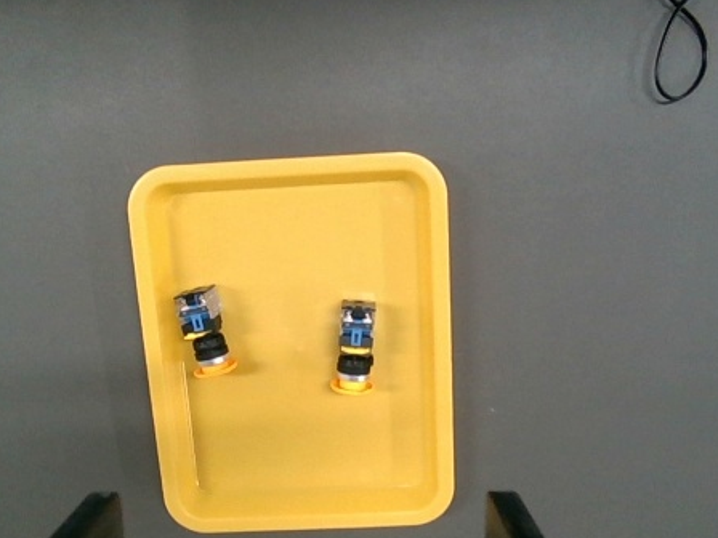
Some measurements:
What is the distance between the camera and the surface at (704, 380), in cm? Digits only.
57.2

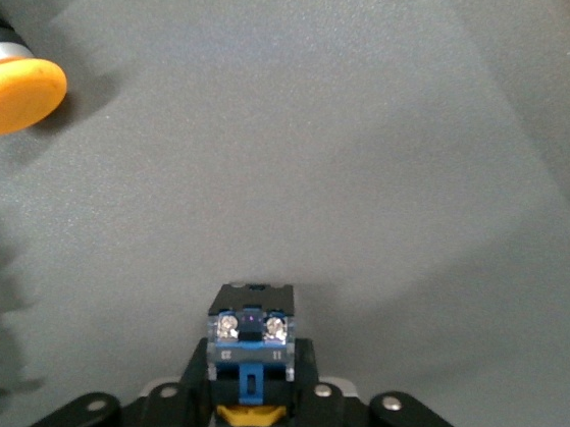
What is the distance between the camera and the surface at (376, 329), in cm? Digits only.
17.0

